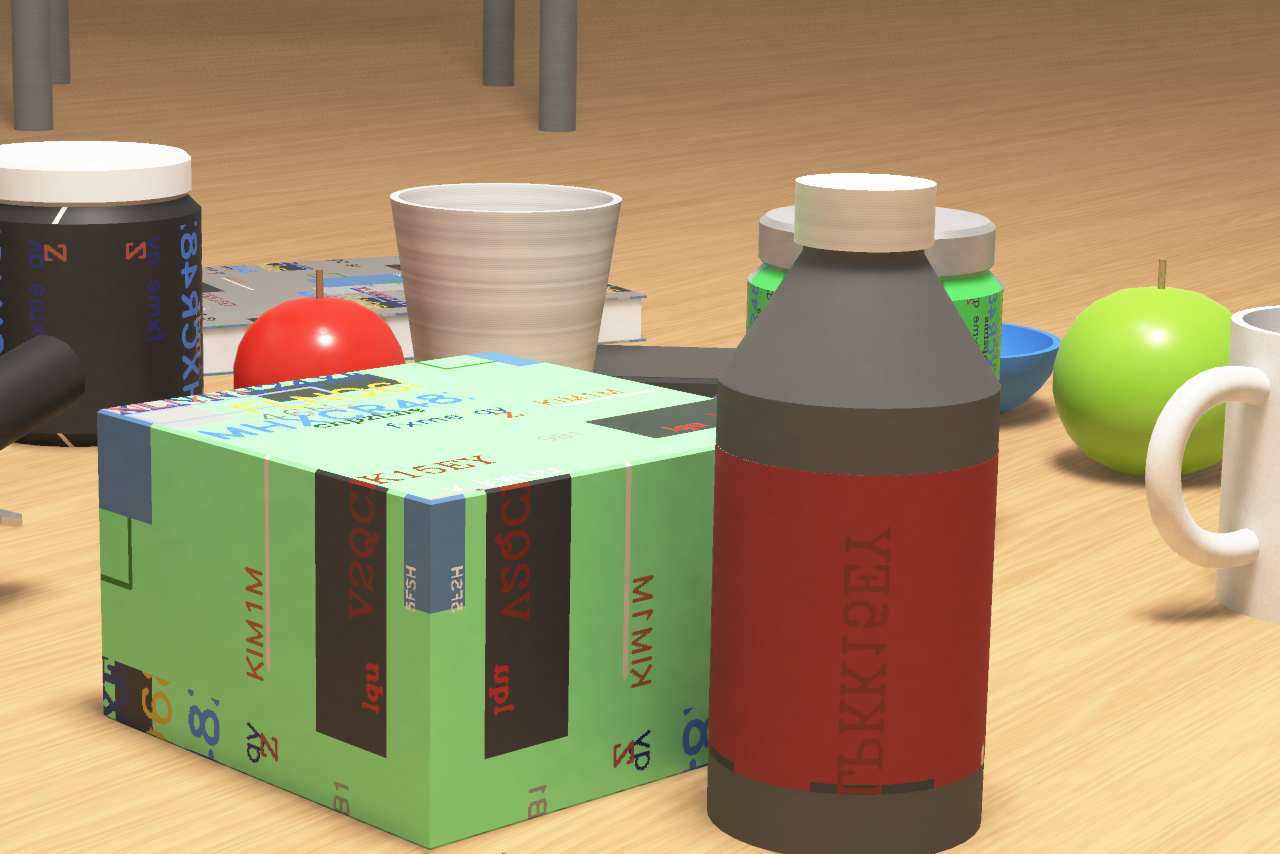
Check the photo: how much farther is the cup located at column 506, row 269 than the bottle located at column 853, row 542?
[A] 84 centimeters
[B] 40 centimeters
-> B
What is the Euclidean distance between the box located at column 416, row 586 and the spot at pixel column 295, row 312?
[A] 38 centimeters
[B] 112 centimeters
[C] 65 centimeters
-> A
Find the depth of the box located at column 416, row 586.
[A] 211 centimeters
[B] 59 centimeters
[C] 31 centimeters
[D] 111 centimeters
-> B
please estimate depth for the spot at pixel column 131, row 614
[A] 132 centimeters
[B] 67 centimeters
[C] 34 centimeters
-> B
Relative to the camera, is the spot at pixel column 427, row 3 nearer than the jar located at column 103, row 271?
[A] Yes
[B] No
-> B
